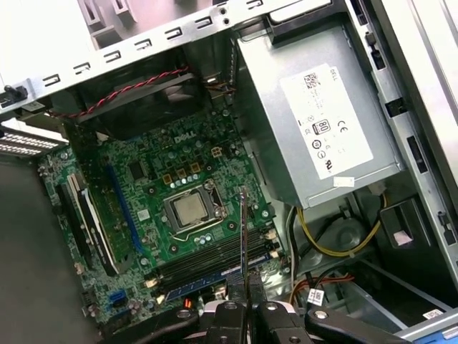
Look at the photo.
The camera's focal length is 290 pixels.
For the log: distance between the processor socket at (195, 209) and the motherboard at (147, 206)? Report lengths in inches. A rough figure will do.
2 inches
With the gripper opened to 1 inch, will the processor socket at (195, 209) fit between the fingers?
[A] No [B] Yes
A
